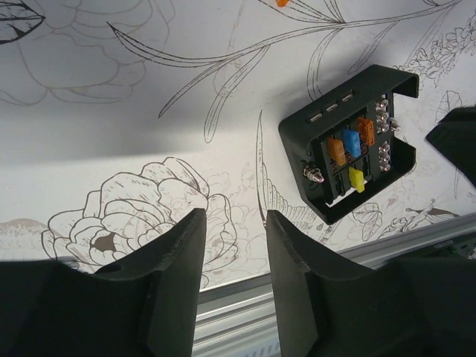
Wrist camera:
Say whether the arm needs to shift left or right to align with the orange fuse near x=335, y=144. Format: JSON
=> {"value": "right"}
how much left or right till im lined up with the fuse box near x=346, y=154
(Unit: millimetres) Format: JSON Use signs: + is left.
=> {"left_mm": -79}
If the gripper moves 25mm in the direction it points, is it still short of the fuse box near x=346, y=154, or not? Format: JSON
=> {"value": true}
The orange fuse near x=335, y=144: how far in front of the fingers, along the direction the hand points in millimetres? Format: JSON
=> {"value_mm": 53}
